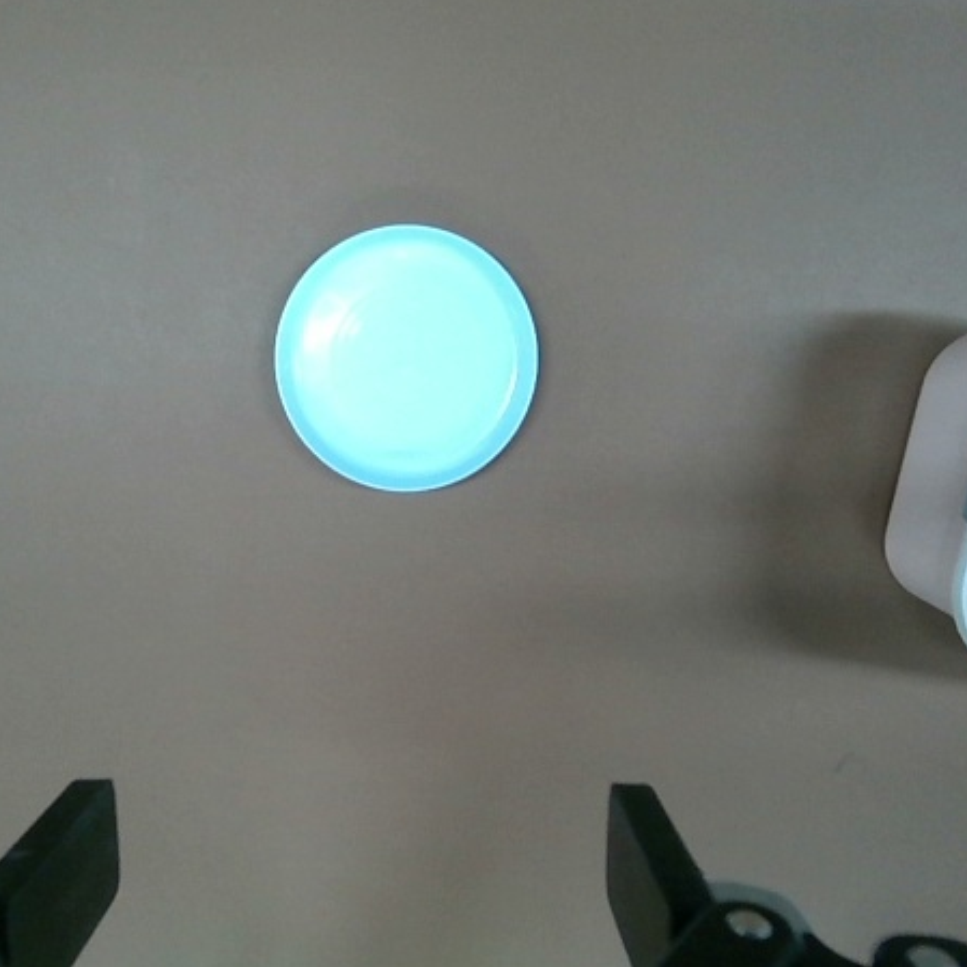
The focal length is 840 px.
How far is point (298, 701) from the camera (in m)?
0.651
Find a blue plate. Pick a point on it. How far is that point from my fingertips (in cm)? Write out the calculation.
Where the fingertips would meet: pixel (361, 830), depth ≈ 16.4 cm
Blue plate: pixel (403, 354), depth ≈ 60.0 cm
Ahead = object depth − fingertip depth = 60.0 − 16.4 = 43.6 cm
Right of the fingertips ≈ 0.3 cm
Down from the fingertips ≈ -17.8 cm
Total distance = √(ahead² + right² + down²) = √(43.6² + 0.3² + (-17.8)²) = 47.1 cm
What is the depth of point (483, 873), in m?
0.669
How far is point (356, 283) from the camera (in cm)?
59.1
